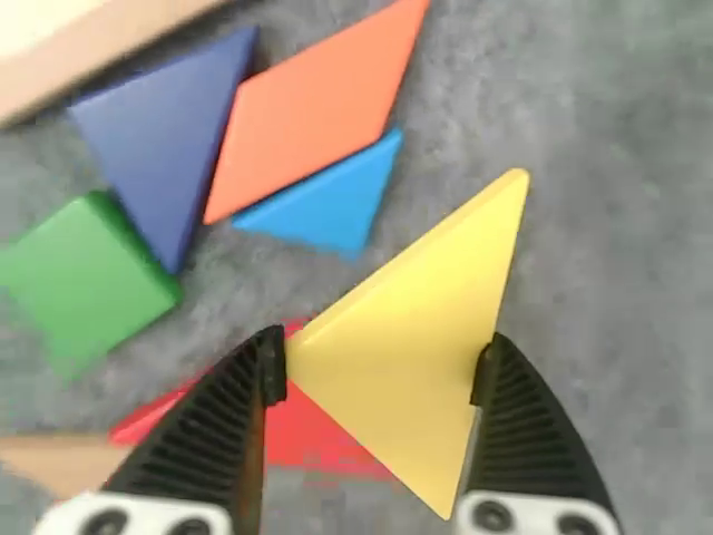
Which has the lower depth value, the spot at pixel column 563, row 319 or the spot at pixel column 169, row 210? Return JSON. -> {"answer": "spot at pixel column 169, row 210"}
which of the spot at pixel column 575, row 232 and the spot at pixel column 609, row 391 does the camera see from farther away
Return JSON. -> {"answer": "spot at pixel column 609, row 391"}
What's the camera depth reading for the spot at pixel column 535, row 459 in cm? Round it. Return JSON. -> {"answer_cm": 9}
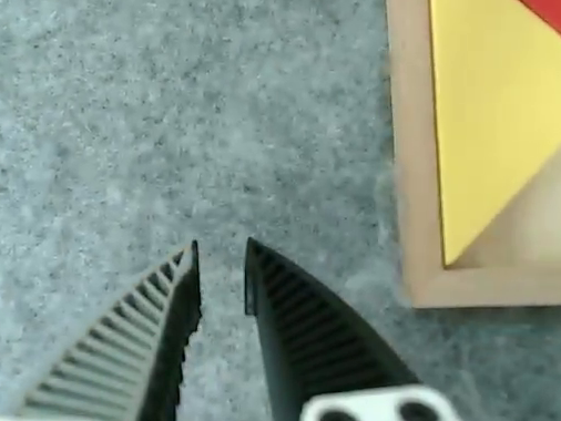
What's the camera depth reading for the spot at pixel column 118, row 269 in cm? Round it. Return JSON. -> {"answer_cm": 16}
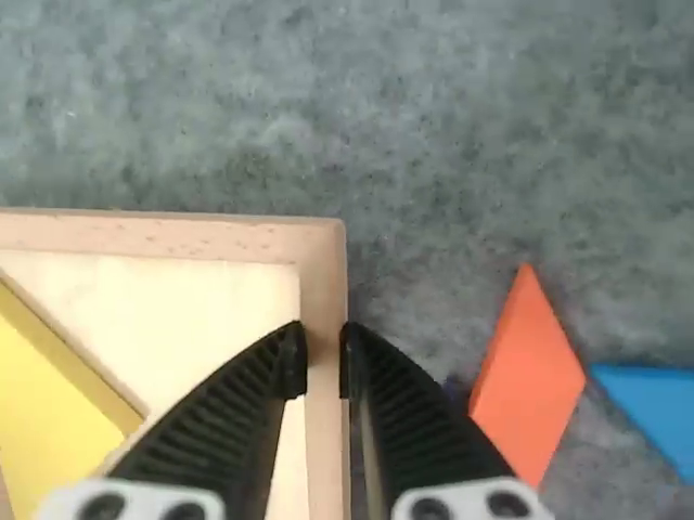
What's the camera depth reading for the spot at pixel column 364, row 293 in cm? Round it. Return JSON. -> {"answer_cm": 14}
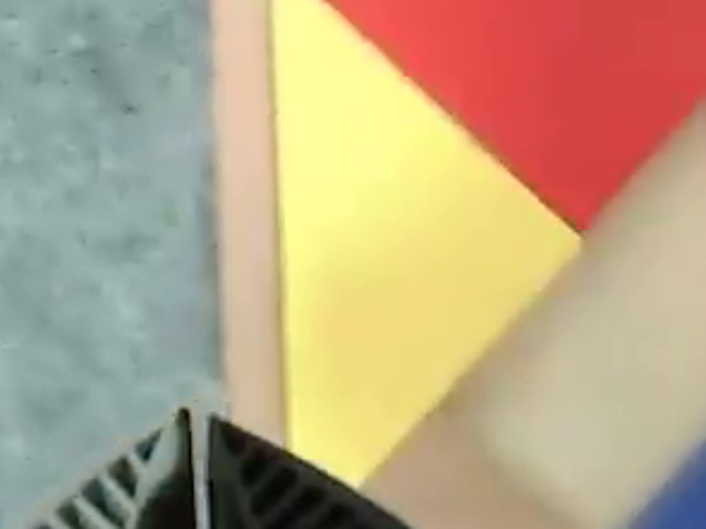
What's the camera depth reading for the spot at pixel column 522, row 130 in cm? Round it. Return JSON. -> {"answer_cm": 18}
